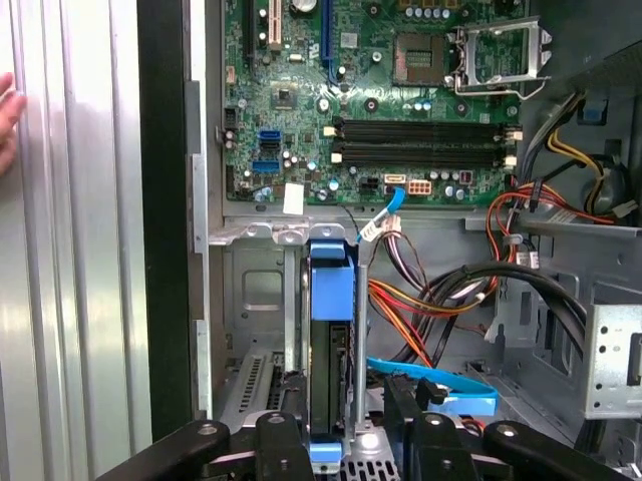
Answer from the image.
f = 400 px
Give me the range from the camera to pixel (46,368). 356mm.
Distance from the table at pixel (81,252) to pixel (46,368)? 113mm.
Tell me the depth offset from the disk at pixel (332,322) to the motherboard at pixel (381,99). 124mm.
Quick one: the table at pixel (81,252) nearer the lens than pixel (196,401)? No.
